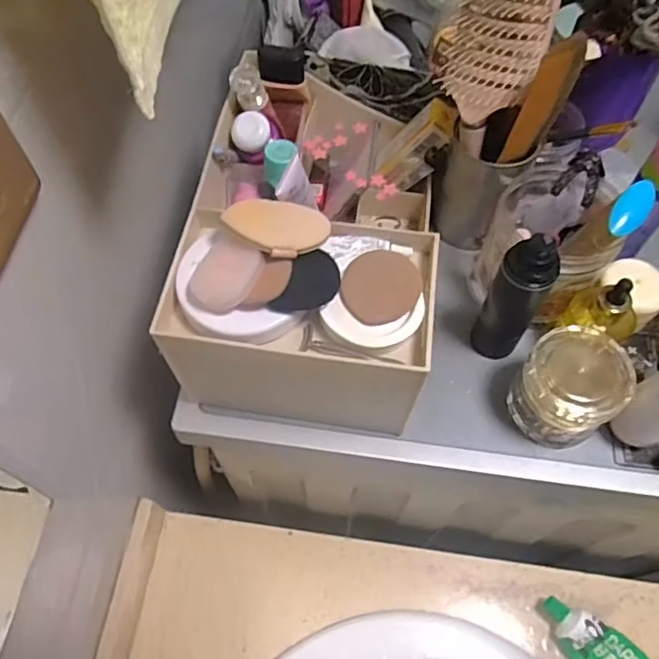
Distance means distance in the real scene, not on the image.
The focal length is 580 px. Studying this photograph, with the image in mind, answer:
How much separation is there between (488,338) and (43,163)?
356 millimetres

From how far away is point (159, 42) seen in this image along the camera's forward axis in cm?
36.4

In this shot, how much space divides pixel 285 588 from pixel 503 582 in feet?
0.759

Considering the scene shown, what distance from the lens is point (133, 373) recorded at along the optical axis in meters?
0.549

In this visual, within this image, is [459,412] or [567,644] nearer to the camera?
[459,412]

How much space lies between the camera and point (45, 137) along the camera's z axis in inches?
15.00

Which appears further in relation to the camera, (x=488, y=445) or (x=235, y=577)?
(x=235, y=577)

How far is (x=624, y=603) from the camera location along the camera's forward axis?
24.21 inches

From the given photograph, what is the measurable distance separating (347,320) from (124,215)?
0.239m

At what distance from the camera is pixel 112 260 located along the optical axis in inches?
18.76

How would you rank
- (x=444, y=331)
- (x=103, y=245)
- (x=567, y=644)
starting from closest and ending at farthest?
(x=103, y=245) < (x=444, y=331) < (x=567, y=644)

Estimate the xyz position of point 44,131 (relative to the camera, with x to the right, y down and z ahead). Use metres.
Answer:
(-0.187, -0.130, 0.378)

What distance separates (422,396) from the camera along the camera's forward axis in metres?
0.494

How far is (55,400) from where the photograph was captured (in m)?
0.417

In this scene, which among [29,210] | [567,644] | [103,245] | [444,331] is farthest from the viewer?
[567,644]

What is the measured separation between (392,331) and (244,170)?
0.214 m

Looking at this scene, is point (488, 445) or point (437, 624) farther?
point (437, 624)

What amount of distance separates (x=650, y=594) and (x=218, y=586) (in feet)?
1.484

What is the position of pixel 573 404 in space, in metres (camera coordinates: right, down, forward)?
(0.173, 0.053, 0.422)

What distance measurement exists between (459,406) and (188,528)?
0.349 metres

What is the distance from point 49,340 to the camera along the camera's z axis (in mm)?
402

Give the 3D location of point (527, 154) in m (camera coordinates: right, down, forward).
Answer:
(0.159, -0.141, 0.481)

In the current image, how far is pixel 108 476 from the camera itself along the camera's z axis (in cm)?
53.9
